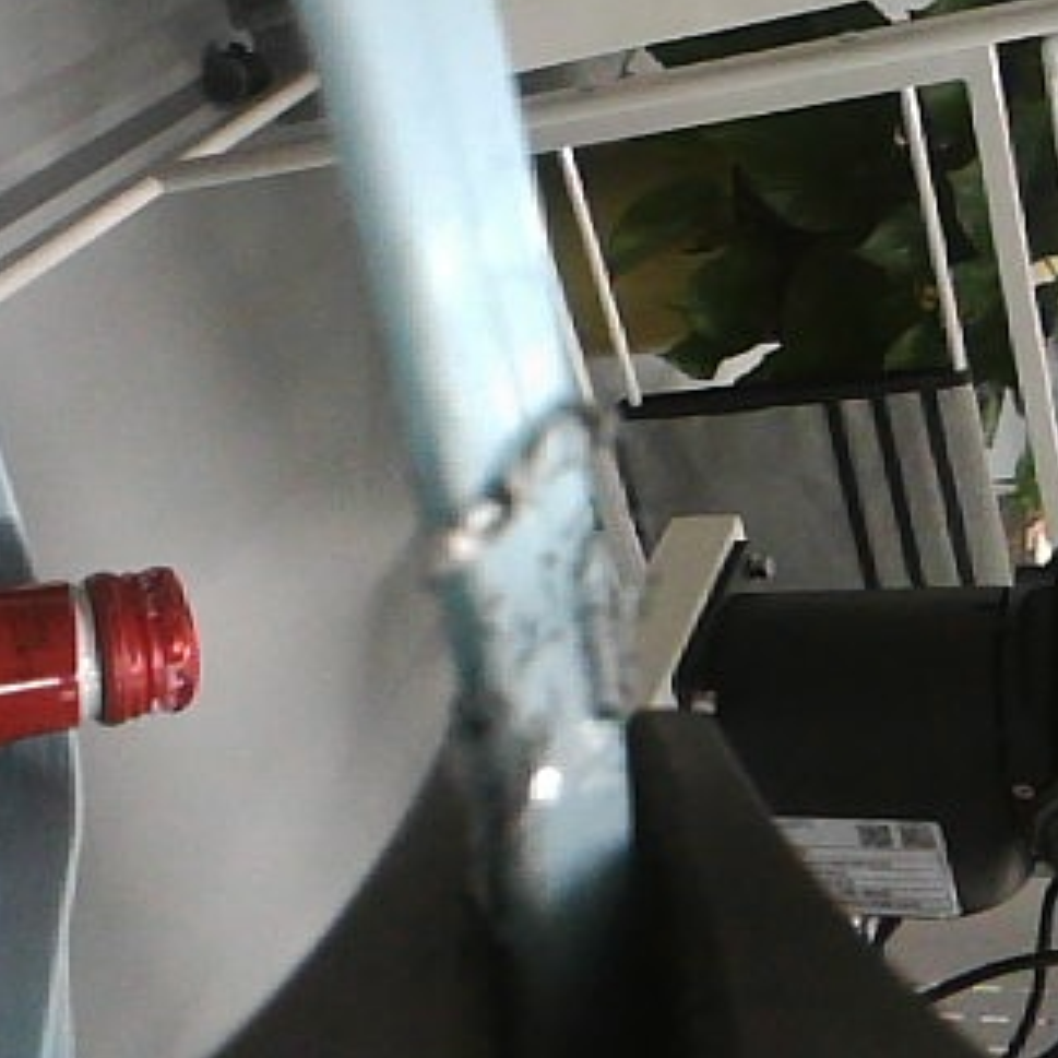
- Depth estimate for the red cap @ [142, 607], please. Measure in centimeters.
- ~29.1 centimetres.
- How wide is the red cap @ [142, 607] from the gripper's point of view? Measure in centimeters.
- ~1.7 centimetres.
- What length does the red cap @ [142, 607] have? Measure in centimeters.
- ~2.5 centimetres.
